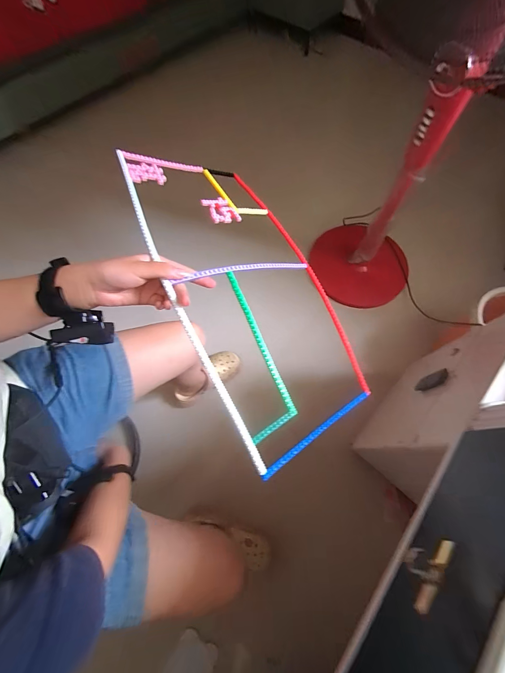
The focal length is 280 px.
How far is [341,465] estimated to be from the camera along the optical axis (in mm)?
1004

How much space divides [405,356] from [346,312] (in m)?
0.29

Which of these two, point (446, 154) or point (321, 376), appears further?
point (446, 154)

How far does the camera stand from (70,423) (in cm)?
46.5

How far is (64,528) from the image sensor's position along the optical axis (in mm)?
390

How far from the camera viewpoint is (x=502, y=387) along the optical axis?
1.460 feet

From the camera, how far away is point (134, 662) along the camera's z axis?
1045 millimetres

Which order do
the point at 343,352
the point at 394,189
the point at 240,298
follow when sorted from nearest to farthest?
the point at 240,298 < the point at 394,189 < the point at 343,352

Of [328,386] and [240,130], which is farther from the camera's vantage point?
[240,130]

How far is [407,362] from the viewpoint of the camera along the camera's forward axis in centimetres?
96.7

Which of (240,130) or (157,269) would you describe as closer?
(157,269)

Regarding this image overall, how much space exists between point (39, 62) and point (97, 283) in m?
1.40

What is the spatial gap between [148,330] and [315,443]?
805 millimetres

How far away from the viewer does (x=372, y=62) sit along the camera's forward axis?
4.589ft

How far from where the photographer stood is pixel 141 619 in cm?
38.5

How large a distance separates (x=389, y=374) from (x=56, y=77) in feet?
5.73

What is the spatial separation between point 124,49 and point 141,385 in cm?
146.4

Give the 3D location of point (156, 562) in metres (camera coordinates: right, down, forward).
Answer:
(-0.150, 0.353, 0.438)

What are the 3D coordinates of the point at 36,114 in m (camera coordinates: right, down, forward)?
(-0.913, -0.939, 1.182)

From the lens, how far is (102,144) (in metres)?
1.45

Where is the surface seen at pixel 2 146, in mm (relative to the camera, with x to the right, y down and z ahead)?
(-1098, -837, 1232)

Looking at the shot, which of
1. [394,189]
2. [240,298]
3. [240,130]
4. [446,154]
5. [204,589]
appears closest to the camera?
[240,298]

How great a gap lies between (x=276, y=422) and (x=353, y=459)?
2.610ft
